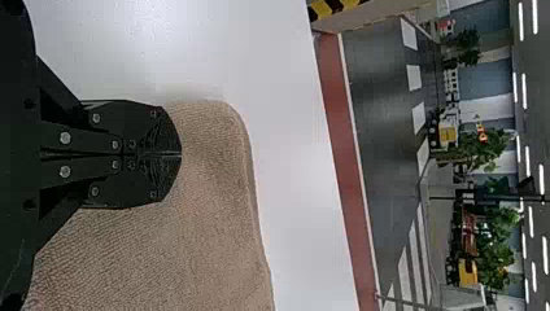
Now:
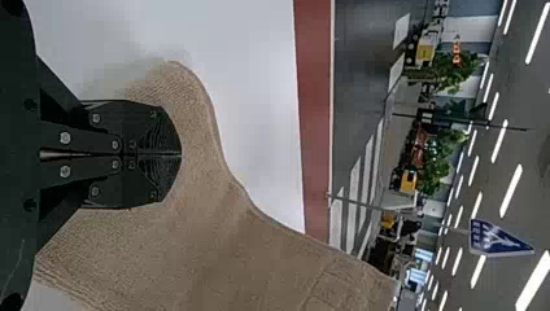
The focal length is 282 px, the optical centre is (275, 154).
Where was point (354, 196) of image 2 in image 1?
[408, 295]
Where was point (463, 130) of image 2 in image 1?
[515, 208]
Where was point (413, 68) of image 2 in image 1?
[439, 150]
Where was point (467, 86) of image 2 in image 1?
[503, 161]
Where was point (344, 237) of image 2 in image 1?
out of view
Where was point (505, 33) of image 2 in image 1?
[525, 107]
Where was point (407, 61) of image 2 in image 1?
[432, 144]
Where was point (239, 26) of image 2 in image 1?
[277, 131]
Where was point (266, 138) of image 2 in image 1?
[311, 236]
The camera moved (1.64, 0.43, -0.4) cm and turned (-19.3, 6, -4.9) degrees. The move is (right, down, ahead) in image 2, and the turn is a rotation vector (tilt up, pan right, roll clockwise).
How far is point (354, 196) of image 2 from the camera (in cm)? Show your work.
Match in image 1: (408, 295)
Lens distortion: small
Without the rotation = (408, 295) rotated by (19.3, -6, 4.9) degrees = (355, 195)
Shift in x = 355 - 354 = 1 px, too small to triangulate
Depth: about 505.8 cm
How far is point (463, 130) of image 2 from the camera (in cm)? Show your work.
Match in image 1: (515, 208)
Lens distortion: small
Without the rotation = (515, 208) rotated by (19.3, -6, 4.9) degrees = (464, 129)
Shift in x = 464 - 463 = 1 px, too small to triangulate
Depth: about 1132.1 cm
